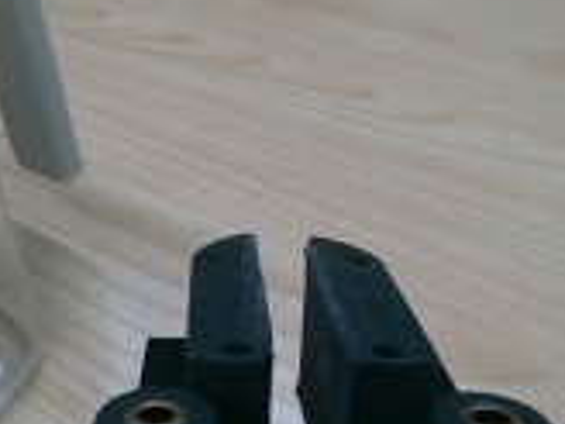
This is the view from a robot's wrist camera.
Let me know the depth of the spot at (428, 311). 0.210 metres
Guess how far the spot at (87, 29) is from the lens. 0.342 metres
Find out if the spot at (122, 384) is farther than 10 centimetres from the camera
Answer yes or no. Yes
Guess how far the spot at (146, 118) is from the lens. 0.285 metres
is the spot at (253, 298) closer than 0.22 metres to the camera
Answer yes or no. Yes
